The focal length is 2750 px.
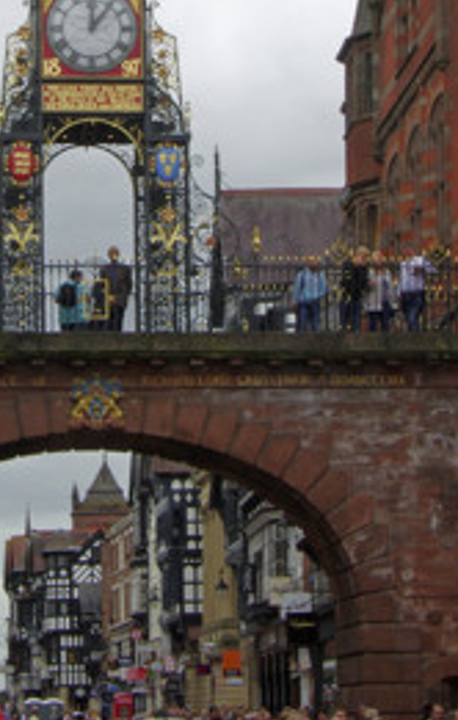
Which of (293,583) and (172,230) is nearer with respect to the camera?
(172,230)

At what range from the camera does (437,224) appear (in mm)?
44890

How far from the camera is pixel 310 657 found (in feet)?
200

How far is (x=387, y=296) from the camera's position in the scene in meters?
39.7

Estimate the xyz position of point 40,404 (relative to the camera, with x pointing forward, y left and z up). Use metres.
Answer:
(38.31, 2.64, -0.62)

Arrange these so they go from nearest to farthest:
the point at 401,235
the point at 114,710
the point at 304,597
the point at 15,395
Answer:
the point at 15,395, the point at 401,235, the point at 304,597, the point at 114,710

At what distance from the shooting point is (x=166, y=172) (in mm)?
39758

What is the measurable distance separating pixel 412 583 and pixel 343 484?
66.6 inches

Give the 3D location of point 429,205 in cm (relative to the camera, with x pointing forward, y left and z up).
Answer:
(4569, -332, 257)

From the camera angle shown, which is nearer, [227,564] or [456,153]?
[456,153]

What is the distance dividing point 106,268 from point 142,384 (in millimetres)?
2050

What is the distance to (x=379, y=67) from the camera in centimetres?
5240

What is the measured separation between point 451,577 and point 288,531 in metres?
26.3

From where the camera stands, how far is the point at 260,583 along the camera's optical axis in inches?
2775

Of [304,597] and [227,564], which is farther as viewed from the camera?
[227,564]

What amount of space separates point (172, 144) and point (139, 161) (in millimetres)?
617

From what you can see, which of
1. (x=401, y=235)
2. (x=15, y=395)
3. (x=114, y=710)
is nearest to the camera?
(x=15, y=395)

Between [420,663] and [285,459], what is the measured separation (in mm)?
3404

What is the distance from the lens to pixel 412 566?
3878 centimetres

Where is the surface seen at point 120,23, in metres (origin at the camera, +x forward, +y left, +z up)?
(40.24, 1.60, 4.95)

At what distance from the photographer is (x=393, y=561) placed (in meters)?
38.7

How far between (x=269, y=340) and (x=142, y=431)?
7.18ft

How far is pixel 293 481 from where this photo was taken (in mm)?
38586
